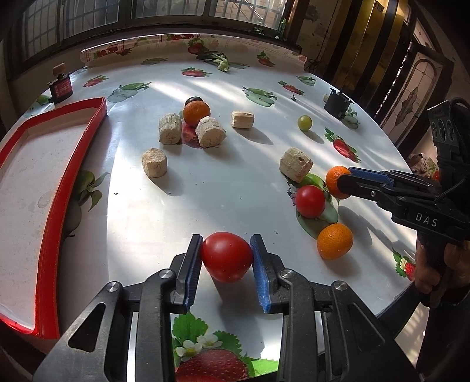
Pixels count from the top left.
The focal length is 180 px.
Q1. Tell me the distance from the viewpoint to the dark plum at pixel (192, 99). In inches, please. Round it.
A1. Depth: 9 inches.

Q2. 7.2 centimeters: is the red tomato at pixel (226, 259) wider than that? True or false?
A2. false

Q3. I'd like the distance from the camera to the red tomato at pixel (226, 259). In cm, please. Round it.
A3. Depth: 10 centimeters.

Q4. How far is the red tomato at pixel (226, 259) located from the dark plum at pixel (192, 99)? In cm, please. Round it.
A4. Best guess: 22 centimeters.

